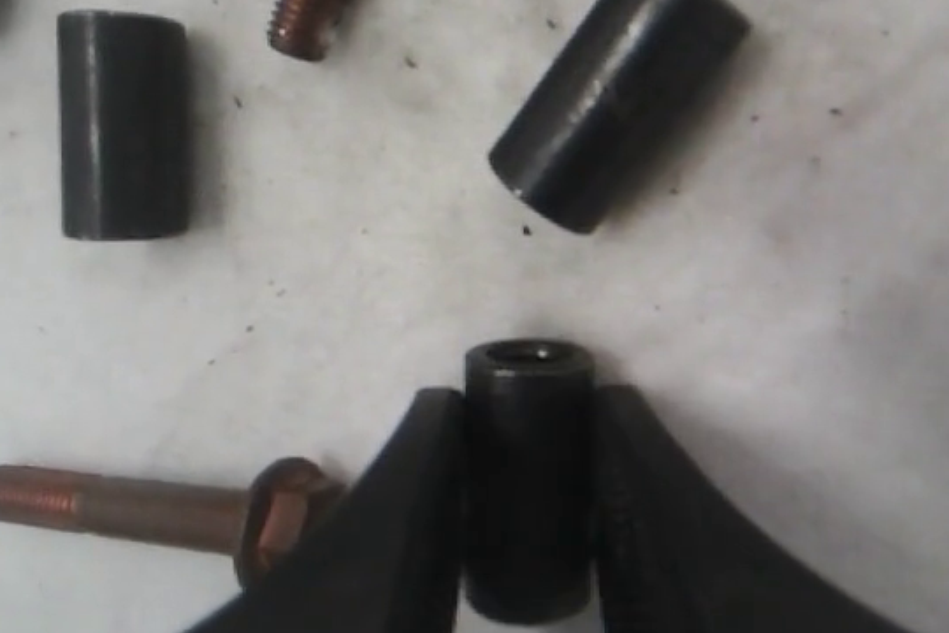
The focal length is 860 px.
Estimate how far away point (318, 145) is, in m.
0.132
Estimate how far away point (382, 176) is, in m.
0.129
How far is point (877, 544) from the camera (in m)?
0.112
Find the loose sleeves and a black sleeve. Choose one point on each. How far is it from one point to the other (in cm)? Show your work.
Loose sleeves: pixel (621, 87), depth: about 10.3 cm
Black sleeve: pixel (529, 503), depth: about 10.7 cm
Gap in the image plane: about 5.2 cm
Depth gap = 10.7 - 10.3 = 0.4 cm
Distance = sqrt(gap in the image plane^2 + depth gap^2) = sqrt(5.2^2 + 0.4^2) = 5.2 cm
